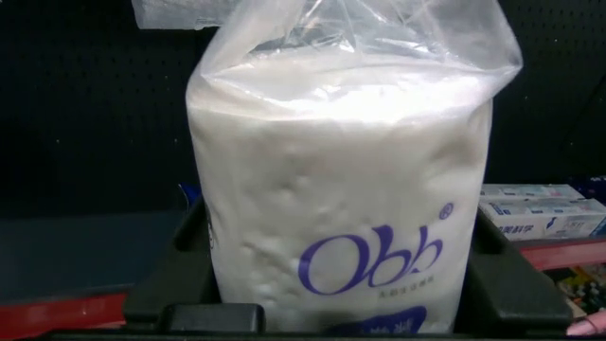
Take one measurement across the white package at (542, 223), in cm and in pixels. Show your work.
Actual size ≈ 6.0 cm
Endpoints: (542, 199), (543, 238)
Size in the image = √((543 - 542)² + (238 - 199)²) = 39 px
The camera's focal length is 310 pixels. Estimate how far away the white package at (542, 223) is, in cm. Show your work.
Depth = focal length · actual size / size in the image = 310 · 6.0 / 39 = 47.7 cm
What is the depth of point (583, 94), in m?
0.76
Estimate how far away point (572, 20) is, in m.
0.65
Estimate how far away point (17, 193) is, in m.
0.52
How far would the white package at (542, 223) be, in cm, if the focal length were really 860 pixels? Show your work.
Depth = focal length · actual size / size in the image = 860 · 6.0 / 39 = 132.3 cm
